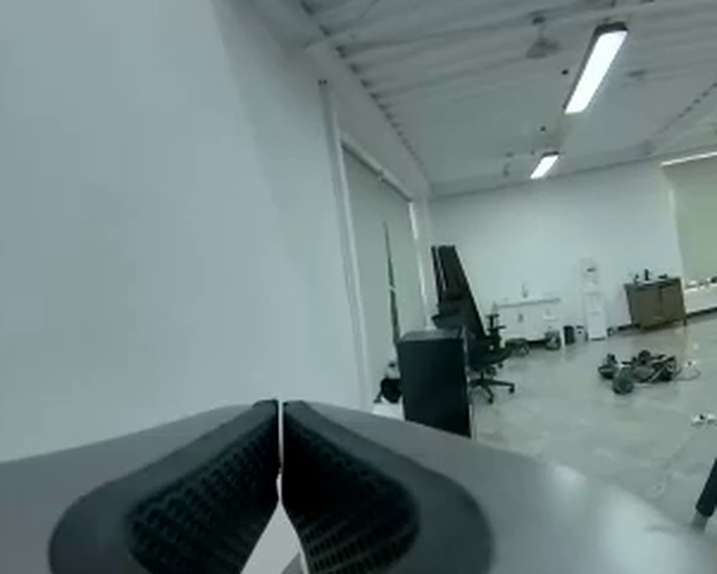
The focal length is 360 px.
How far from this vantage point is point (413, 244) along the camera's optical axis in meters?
5.266

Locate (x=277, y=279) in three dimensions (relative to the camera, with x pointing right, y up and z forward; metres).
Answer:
(-0.299, 0.022, 1.316)

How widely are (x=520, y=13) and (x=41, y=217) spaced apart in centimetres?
256.9

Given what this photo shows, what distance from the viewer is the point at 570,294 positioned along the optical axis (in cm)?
516.4

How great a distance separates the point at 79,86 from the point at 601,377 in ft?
16.516

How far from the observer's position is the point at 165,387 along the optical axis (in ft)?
2.549

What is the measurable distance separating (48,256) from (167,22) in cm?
79.6

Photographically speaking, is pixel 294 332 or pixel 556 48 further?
pixel 556 48

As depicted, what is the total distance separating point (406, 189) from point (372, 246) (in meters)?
1.750

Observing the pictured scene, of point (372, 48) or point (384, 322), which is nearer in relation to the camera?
point (372, 48)

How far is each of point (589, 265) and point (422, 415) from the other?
428.6cm

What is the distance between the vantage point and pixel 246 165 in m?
1.161

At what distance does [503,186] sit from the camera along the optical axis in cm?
537.6

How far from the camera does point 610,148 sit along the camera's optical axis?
4.731 meters

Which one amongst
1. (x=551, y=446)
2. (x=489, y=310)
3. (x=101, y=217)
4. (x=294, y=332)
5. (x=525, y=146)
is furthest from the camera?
(x=489, y=310)

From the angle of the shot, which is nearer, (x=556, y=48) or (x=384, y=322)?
(x=556, y=48)

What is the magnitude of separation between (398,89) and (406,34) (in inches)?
27.41

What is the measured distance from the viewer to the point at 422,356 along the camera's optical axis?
2.250m

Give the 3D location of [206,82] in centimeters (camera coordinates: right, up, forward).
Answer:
(-47.7, 65.7, 95.6)

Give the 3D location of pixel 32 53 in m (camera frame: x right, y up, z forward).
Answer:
(-0.635, 0.447, 0.426)

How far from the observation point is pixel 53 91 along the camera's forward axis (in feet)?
1.595

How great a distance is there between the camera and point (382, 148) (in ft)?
11.015

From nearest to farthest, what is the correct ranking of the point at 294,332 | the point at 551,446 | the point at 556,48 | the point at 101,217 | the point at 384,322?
1. the point at 101,217
2. the point at 294,332
3. the point at 556,48
4. the point at 551,446
5. the point at 384,322
